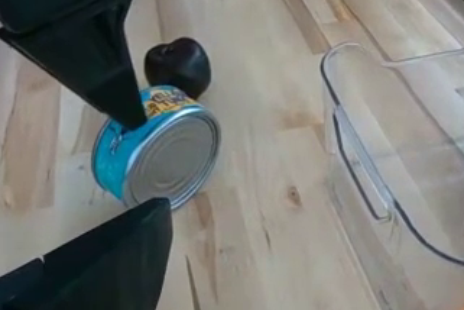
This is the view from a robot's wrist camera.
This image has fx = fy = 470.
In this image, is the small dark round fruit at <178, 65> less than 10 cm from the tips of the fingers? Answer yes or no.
no
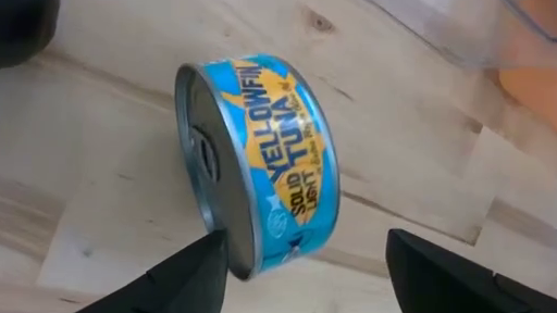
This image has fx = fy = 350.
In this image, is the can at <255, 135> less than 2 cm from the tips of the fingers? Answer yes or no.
no
